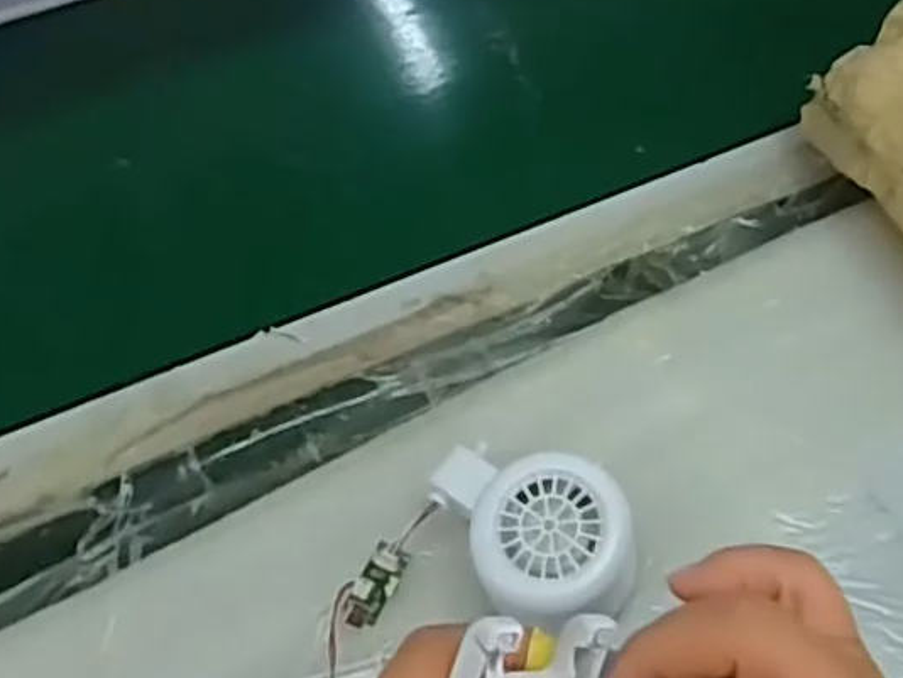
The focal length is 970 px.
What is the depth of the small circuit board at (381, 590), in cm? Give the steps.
Edge pixels: (401, 541), (347, 625)
Physical size ≈ 3.9 cm
Size in the image = √((401 − 347)² + (625 − 541)²) = 100 px
Distance from the camera = focal length × physical size / size in the image = 970 × 3.9 / 100 = 37.8 cm
